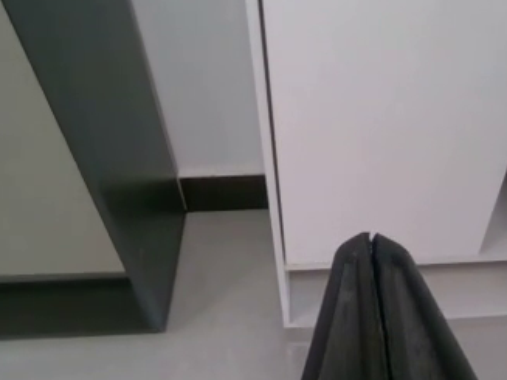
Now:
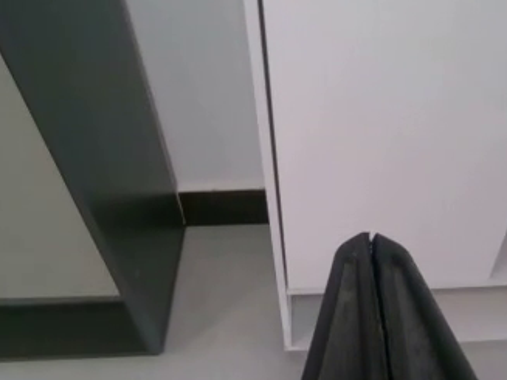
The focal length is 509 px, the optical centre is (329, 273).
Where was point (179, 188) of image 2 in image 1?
[180, 174]
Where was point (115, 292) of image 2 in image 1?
[121, 268]
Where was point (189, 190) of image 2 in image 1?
[190, 175]
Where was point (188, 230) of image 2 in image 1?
[189, 215]
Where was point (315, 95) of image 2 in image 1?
[310, 72]
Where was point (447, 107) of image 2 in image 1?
[435, 84]
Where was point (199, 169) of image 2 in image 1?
[200, 156]
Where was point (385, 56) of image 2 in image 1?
[375, 34]
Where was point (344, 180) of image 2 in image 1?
[339, 156]
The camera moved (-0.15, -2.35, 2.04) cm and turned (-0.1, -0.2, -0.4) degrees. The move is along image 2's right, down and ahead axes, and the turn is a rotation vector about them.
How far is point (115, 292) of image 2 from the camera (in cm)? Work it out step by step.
Match in image 1: (121, 268)
Lens distortion: small
Corrected for the turn = (121, 268) rotated by (0.1, 0.2, 0.4) degrees = (123, 266)
Shift in y = 266 − 292 = -26 px
Pixels from centre = 266 − 273 = -7 px
Depth = (focal length × move down − pixels from centre × move ahead) ÷ shift = (509 × (-2.35) − (-7) × 2.04) ÷ (-26) = (-1196.15 − (-14.28)) ÷ (-26) = -1181.87 ÷ (-26) = 45.5 cm
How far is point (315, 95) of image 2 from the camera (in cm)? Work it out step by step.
Match in image 1: (310, 72)
Lens distortion: small
Corrected for the turn = (310, 72) rotated by (0.1, 0.2, 0.4) degrees = (313, 71)
Shift in y = 71 − 95 = -24 px
Pixels from centre = 71 − 273 = -202 px
Depth = (focal length × move down − pixels from centre × move ahead) ÷ shift = (509 × (-2.35) − (-202) × 2.04) ÷ (-24) = (-1196.15 − (-412.08)) ÷ (-24) = -784.07 ÷ (-24) = 32.7 cm
